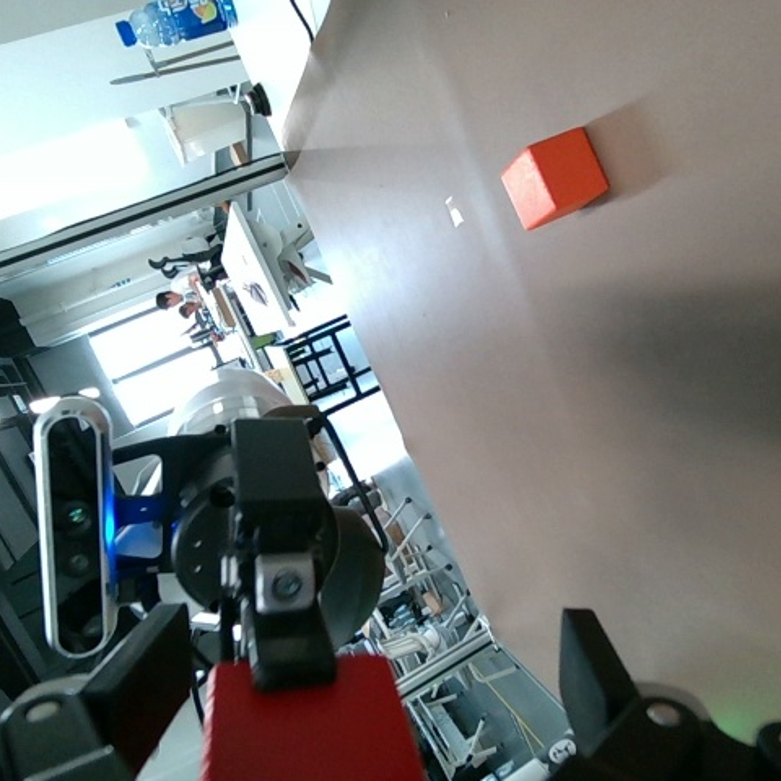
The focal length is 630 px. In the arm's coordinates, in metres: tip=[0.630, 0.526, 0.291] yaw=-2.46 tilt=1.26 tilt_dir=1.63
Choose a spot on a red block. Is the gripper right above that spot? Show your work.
Red block: at (306, 729)
Where the gripper would land: (382, 622)
Gap right in the picture ≈ 0.015 m, after correcting for the viewing angle (in raw pixels, the point is left of the landing spot)
Gap up in the picture ≈ 0.015 m, after correcting for the viewing angle (in raw pixels, the point is below the landing spot)
Picture right, in the arm's axes = (cos(yaw), sin(yaw)) = (cos(-2.46), sin(-2.46)) = (-0.777, -0.630)
Picture up, in the arm's axes = (-sin(yaw), cos(yaw)) = (0.630, -0.777)
Move = gap right × picture right + gap up × picture up = 0.015 × (-0.777, -0.630) + 0.015 × (0.630, -0.777) = (-0.002, -0.021) m
New position = tip + move = (0.630, 0.526) + (-0.002, -0.021) = (0.628, 0.505) m
Length of the move = √((-0.002)² + (-0.021)²) = 0.021 m
Lined up (within 0.02 m)? 0.021 ≥ 0.02, so no
